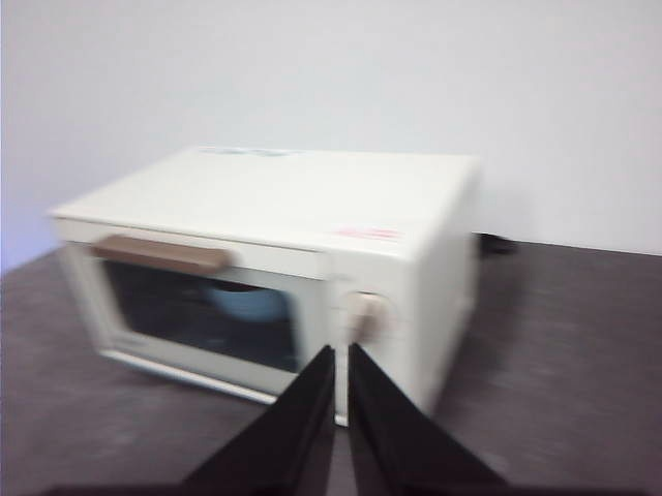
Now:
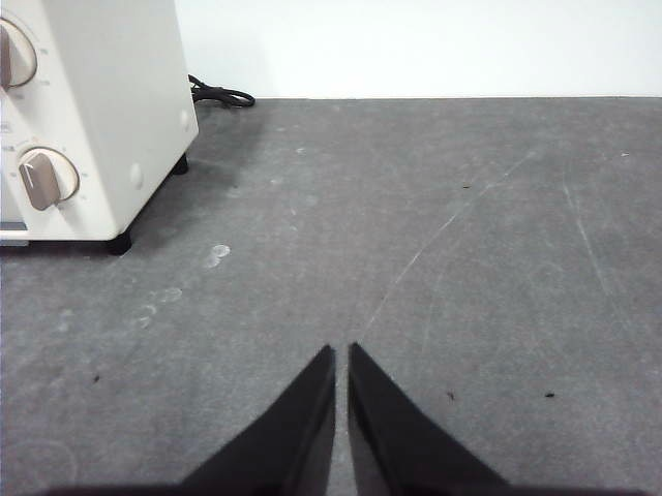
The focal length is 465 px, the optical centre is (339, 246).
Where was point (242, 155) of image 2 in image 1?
[508, 325]
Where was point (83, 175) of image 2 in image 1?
hidden
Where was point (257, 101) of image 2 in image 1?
[516, 245]
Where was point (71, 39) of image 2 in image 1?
[422, 305]
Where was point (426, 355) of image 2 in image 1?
out of view
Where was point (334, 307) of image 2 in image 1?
out of view
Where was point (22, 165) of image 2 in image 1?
hidden
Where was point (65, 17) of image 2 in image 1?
[422, 291]
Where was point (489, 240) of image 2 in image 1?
out of view
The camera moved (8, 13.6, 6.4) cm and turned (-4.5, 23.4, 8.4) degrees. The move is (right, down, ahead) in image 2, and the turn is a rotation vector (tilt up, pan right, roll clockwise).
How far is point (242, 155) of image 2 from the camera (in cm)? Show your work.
Match in image 1: (508, 325)
Lens distortion: small
Corrected for the turn = (508, 325) rotated by (4.5, -23.4, -8.4) degrees = (317, 274)
Shift in y = 274 - 155 = 119 px
Pixels from centre = 274 - 246 = 28 px
Depth = (focal length × move down - pixels from centre × move ahead) / shift = (465 × 13.6 - 28 × 6.4) / 119 = (6324 - 179.2) / 119 = 6144.8 / 119 = 51.6 cm
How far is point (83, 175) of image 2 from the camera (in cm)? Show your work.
Match in image 1: hidden, so can't triangulate
Depth by eye ≈ 30.1 cm
